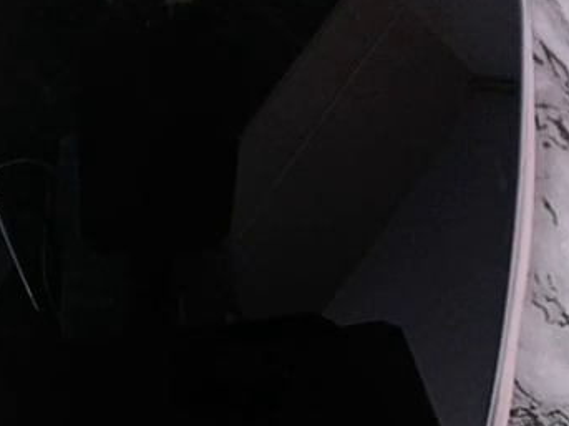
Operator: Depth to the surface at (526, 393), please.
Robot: 9.0 cm
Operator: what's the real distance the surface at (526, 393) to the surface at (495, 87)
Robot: 5.2 cm
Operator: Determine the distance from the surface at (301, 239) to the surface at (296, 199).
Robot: 0.6 cm
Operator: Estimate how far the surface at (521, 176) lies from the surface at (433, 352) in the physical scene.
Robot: 3.1 cm
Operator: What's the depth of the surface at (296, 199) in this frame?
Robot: 8.0 cm
